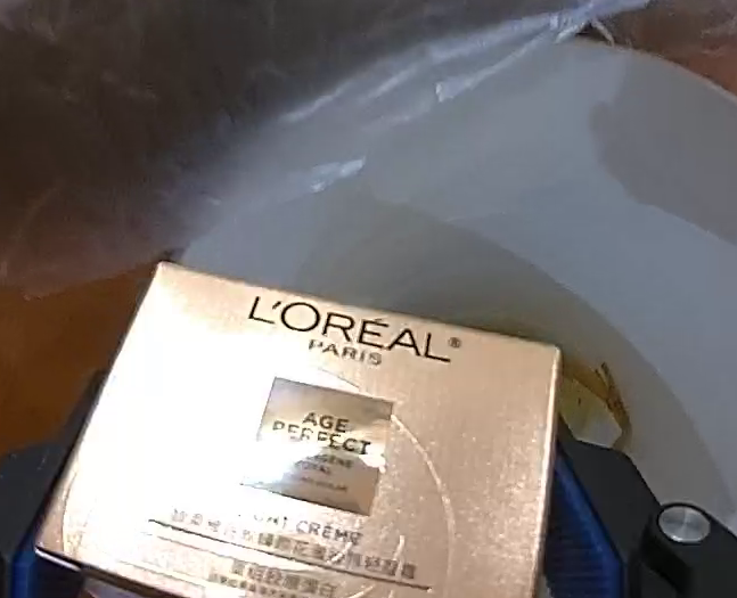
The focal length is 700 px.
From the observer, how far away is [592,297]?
1.200 feet

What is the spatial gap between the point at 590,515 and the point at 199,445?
0.05m

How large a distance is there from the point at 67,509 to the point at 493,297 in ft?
1.09

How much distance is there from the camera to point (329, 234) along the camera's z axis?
29.4cm

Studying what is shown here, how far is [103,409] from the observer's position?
0.266 feet

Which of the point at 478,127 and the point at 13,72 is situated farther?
the point at 478,127

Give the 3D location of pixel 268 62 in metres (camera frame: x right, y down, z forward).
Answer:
(-0.014, -0.034, 0.097)

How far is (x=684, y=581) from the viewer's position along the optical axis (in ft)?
0.23

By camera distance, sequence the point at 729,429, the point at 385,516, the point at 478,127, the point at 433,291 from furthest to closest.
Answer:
the point at 433,291 > the point at 729,429 > the point at 478,127 > the point at 385,516

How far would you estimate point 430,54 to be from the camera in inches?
4.08

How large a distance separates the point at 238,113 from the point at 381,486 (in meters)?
0.06

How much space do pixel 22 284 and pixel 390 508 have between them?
0.215ft

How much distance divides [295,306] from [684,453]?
13.14 inches

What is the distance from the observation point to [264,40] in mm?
98

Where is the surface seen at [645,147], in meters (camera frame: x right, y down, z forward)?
(0.115, -0.059, 0.268)

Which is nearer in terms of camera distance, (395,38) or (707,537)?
(707,537)

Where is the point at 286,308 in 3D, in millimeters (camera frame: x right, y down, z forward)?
(-10, 1, 89)

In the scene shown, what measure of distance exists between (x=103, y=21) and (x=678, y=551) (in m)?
0.10

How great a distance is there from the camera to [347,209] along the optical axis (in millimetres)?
291

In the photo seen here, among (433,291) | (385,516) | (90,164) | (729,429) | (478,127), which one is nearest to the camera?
(385,516)

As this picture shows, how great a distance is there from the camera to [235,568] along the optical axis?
71 millimetres

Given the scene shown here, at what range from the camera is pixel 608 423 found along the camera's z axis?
16.23 inches

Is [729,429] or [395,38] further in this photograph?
[729,429]
